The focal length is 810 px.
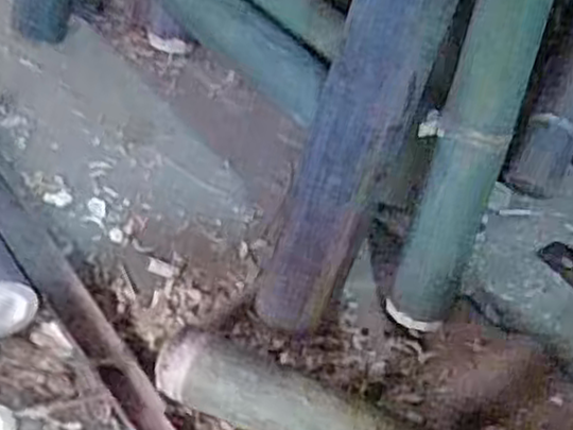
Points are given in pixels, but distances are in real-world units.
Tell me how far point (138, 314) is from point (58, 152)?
276 millimetres

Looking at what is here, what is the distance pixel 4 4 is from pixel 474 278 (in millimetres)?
830

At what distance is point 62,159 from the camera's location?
976 millimetres

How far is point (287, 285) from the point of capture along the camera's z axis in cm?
76.3

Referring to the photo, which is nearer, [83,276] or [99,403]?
[99,403]

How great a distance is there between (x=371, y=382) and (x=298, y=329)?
0.292 ft

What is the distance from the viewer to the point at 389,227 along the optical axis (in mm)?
911

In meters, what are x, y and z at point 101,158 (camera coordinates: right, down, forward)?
(-0.220, -0.067, 0.978)

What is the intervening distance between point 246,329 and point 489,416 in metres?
0.244

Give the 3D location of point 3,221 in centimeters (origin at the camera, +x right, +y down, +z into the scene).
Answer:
(-30.0, 0.7, 87.6)

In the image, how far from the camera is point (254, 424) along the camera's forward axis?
2.231ft

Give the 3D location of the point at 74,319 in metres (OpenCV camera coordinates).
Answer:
(-0.205, 0.101, 0.796)

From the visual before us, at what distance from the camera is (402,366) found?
0.759 metres

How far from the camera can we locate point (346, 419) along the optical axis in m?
0.661

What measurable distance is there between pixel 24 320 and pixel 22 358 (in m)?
0.036

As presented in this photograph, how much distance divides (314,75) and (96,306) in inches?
12.84

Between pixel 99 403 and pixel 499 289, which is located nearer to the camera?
pixel 99 403

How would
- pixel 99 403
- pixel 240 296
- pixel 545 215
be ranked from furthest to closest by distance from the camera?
pixel 545 215 → pixel 240 296 → pixel 99 403

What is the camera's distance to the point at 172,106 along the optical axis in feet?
3.464

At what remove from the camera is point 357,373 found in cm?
75.9

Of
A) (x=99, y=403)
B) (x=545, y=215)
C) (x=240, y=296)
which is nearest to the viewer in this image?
(x=99, y=403)

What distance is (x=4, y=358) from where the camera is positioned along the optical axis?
781 millimetres
